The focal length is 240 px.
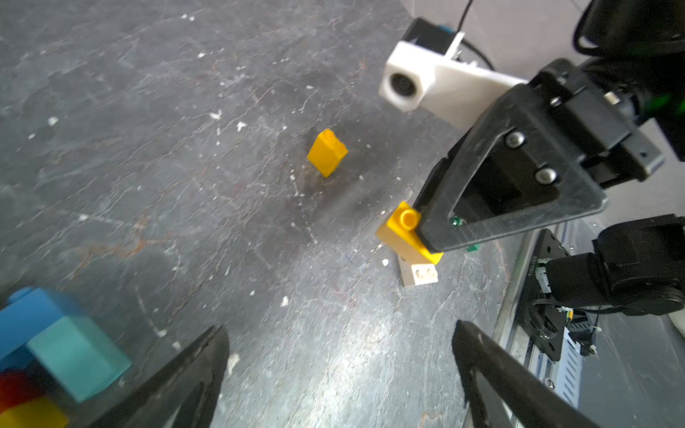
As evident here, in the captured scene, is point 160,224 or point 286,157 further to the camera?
point 286,157

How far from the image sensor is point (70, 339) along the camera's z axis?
0.122 meters

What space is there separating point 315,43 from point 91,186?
1.009ft

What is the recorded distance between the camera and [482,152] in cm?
11.4

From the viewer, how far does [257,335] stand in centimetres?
18.3

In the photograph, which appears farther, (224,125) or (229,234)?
(224,125)

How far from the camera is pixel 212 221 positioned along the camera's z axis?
0.200 m

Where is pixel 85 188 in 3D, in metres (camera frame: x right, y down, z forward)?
(-0.185, -0.011, 0.172)

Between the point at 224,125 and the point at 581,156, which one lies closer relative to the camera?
the point at 581,156

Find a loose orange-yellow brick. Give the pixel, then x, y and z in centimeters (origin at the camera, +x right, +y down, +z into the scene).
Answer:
(327, 152), at (-1.4, -4.9, 24.0)

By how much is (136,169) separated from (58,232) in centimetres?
5.9

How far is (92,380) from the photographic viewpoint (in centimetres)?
12.0

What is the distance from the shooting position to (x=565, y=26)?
1.435 feet

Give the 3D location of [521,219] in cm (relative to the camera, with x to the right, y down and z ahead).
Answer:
(8.0, 0.6, 10.7)

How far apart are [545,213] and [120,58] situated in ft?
1.113

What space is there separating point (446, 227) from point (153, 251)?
19.9 centimetres

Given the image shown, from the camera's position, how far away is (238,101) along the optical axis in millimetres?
255

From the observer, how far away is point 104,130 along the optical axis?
0.191m
